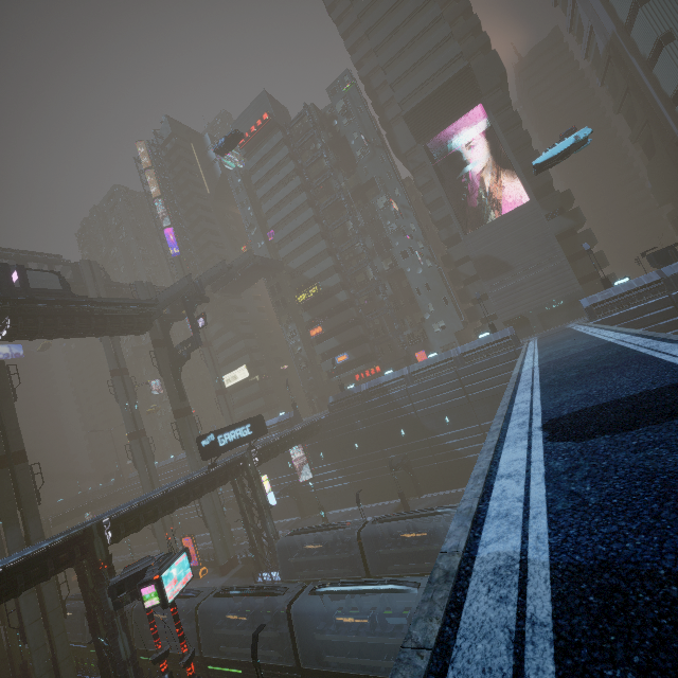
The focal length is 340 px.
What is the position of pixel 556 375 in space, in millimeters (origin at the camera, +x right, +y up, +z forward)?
(7225, -1213, 11250)

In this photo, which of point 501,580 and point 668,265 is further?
point 668,265

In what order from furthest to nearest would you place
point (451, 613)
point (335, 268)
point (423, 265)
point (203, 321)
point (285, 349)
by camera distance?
point (285, 349), point (335, 268), point (423, 265), point (203, 321), point (451, 613)

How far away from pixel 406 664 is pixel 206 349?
6268cm

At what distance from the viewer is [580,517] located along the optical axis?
11.4 feet

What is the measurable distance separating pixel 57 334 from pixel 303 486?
33.6 metres

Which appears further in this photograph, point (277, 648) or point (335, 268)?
point (335, 268)

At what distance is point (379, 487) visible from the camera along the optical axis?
41.4 m

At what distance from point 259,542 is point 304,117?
63680 mm

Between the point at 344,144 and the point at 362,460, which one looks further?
the point at 344,144

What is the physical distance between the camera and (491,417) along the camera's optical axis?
34625mm

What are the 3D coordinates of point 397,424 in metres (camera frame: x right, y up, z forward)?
(6.87, -9.96, 39.59)

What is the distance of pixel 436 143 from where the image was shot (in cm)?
6162

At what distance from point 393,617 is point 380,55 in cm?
6025

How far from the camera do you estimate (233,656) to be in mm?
21156

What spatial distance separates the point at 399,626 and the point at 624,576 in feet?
58.0

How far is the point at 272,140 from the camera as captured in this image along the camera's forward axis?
58.3 m

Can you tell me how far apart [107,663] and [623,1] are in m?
85.7

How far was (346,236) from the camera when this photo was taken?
55.6 meters

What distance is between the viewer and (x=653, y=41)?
41906 mm

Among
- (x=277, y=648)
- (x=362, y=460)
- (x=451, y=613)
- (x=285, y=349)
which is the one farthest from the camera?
(x=285, y=349)

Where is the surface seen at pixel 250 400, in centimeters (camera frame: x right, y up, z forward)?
(-1804, -1264, 6912)

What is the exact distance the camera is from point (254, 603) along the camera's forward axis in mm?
21547
